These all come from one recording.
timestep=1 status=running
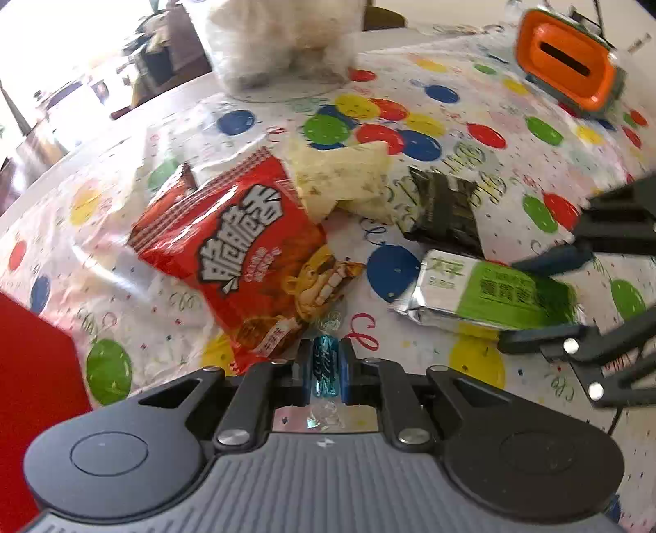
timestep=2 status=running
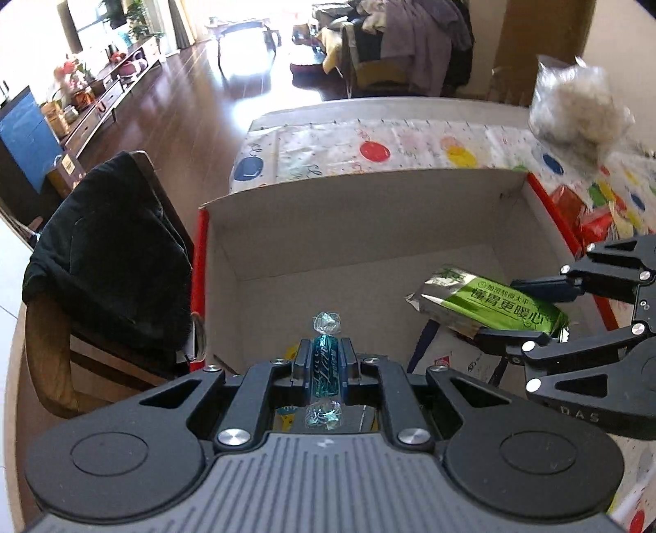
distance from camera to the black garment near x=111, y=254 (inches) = 15
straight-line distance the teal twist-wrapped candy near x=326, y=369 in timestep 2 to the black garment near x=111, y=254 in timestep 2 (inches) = 17
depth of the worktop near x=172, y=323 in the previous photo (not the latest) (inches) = 7
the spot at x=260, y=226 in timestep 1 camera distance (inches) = 6
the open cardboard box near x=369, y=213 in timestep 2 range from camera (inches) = 10
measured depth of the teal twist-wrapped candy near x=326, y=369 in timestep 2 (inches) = 5
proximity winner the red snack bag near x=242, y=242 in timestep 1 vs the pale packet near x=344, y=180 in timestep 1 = red snack bag
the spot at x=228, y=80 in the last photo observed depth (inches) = 91
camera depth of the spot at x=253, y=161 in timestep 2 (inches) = 16
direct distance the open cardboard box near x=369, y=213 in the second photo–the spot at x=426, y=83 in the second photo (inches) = 71
